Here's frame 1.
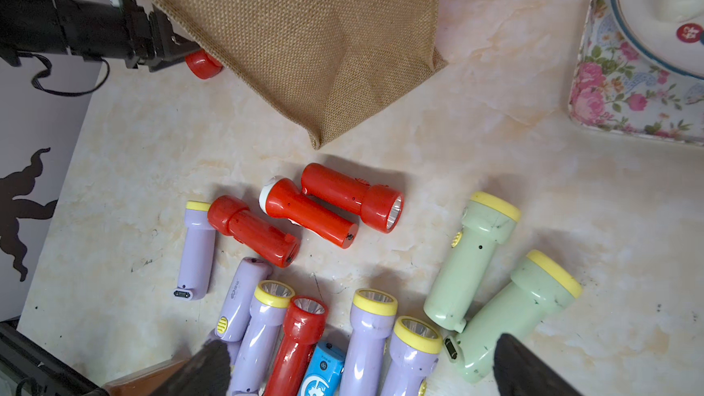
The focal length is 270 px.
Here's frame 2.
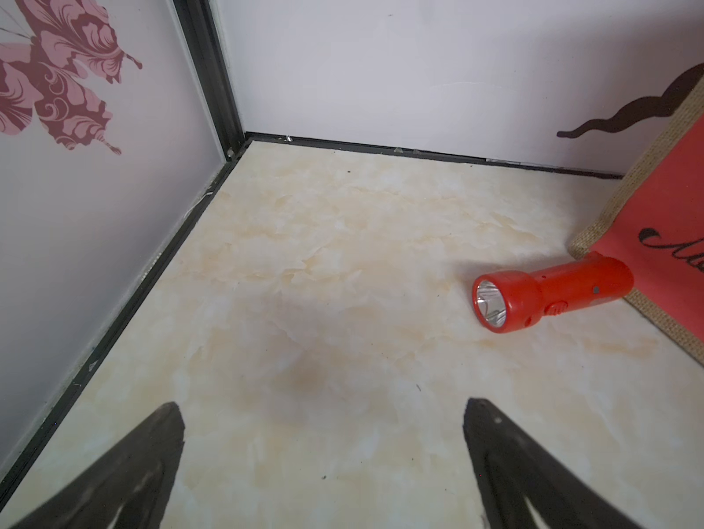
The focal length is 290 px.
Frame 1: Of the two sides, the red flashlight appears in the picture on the left.
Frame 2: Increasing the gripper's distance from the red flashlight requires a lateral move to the left.
